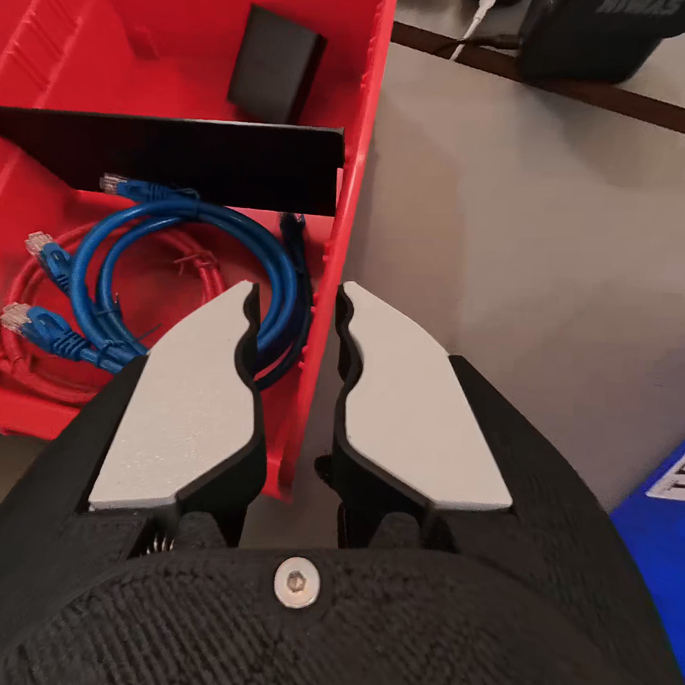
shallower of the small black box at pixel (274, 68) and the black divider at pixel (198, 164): The black divider.
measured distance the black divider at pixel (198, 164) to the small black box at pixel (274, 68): 9.8cm.
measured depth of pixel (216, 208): 20.9cm.
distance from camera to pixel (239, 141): 16.8cm.
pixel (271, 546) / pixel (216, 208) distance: 18.5cm.
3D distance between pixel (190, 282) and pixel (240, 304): 14.3cm.
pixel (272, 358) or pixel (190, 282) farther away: Pixel (190, 282).
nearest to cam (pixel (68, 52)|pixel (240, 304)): Pixel (240, 304).
